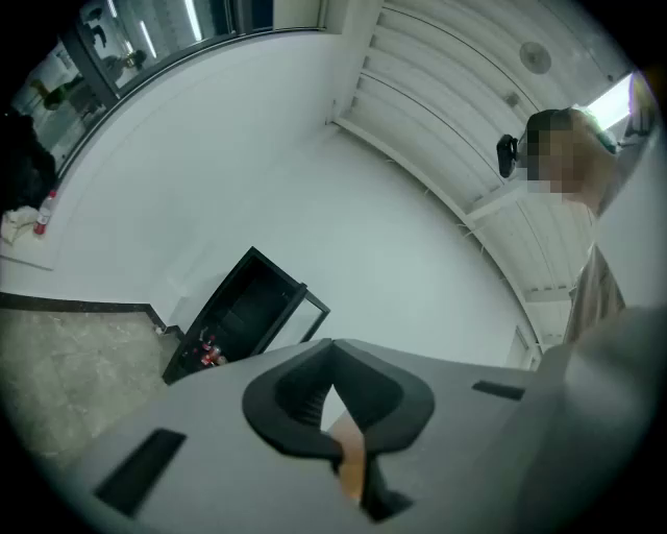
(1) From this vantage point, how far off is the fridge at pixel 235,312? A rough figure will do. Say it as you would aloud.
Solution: Ninety-six centimetres.
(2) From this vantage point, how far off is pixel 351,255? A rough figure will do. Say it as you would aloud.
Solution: One hundred thirty-one centimetres.
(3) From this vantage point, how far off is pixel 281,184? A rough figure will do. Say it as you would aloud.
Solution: One hundred thirty-three centimetres.
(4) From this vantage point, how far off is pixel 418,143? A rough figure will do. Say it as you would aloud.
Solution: One hundred thirty-five centimetres.
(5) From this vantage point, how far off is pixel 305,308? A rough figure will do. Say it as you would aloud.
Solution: One hundred four centimetres.
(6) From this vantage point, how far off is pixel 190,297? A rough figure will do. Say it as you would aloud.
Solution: Ninety-six centimetres.
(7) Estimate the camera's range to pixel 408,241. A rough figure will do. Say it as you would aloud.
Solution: One hundred forty-five centimetres.
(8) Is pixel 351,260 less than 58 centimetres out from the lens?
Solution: No.
